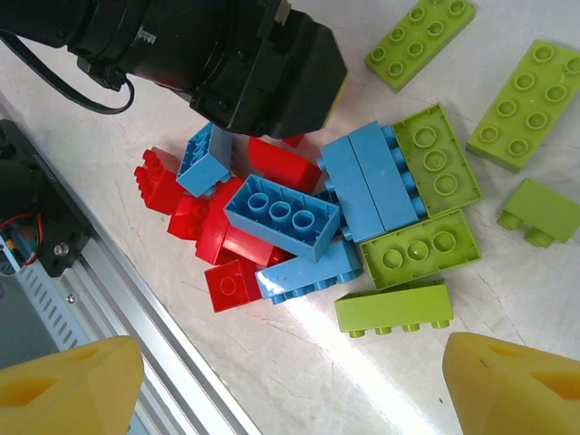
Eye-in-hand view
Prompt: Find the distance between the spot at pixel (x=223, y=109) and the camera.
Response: approximately 6.5 inches

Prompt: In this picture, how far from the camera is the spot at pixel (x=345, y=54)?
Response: approximately 10.0 inches

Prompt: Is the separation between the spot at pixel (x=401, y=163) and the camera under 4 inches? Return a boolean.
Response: false

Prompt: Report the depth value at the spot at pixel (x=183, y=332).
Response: approximately 11.7 inches

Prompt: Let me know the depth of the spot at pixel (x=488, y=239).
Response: approximately 8.3 inches

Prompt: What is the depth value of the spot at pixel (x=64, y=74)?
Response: approximately 14.9 inches

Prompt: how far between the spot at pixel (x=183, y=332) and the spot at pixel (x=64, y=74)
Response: approximately 12.0 inches

